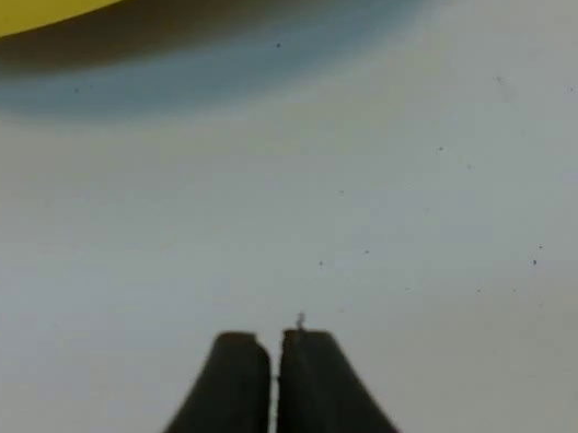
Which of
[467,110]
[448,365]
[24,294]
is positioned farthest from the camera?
[467,110]

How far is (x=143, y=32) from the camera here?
16.06 inches

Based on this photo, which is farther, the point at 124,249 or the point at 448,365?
the point at 124,249

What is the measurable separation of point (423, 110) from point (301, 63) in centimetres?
5.5

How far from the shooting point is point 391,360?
28.0cm

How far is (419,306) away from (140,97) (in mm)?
146

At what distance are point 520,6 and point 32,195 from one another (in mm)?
203

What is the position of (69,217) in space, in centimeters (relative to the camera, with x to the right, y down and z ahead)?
(-7.5, 0.0, 33.4)

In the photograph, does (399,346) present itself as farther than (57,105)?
No

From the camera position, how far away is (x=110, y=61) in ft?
1.297

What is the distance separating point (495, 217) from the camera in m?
0.314

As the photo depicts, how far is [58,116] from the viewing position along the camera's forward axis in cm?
37.5

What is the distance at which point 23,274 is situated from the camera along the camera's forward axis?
0.317 meters

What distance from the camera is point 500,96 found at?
1.161 ft

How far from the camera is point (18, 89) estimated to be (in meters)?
0.390

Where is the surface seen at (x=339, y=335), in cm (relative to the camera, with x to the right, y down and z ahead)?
(1.5, 3.4, 28.8)

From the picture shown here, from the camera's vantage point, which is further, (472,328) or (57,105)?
(57,105)

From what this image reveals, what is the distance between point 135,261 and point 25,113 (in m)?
0.099

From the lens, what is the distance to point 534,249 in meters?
0.303

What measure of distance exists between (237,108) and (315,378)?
0.888ft

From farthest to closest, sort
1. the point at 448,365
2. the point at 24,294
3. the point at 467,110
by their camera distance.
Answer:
the point at 467,110 > the point at 24,294 > the point at 448,365

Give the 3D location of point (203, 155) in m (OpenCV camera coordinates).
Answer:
(-0.031, -0.022, 0.349)
